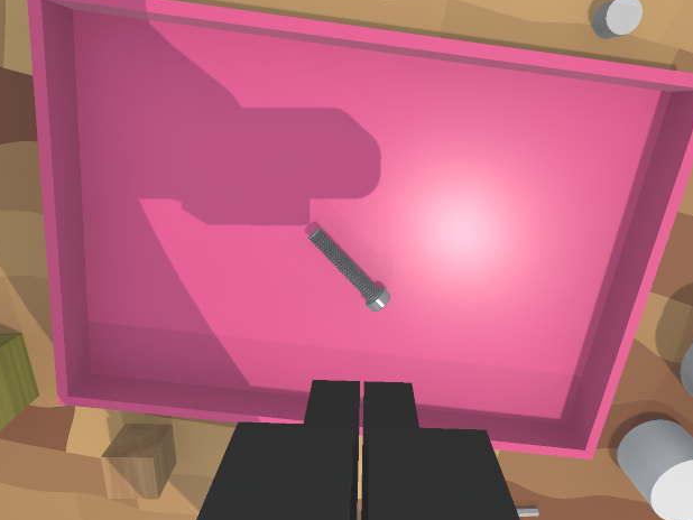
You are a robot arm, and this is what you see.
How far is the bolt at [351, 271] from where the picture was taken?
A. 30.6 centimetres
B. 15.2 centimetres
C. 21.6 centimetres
C. 21.6 centimetres
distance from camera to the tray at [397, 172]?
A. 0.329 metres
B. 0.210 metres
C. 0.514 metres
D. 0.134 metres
B. 0.210 metres
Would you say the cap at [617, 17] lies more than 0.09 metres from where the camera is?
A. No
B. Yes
B. Yes
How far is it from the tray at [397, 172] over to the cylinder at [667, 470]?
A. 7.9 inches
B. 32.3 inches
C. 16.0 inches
A. 7.9 inches
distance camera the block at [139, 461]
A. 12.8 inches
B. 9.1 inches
B. 9.1 inches
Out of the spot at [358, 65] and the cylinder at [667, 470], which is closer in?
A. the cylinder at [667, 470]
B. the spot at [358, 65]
B. the spot at [358, 65]
